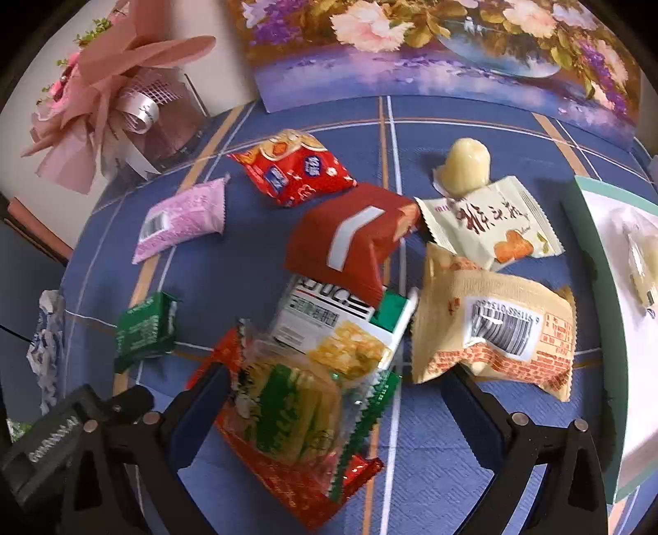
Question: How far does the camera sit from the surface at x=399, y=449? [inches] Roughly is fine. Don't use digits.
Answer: four inches

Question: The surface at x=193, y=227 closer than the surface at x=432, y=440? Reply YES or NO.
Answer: NO

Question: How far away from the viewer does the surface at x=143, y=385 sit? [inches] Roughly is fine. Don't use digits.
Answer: six inches

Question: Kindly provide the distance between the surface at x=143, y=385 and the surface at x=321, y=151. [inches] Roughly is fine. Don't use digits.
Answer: nine inches

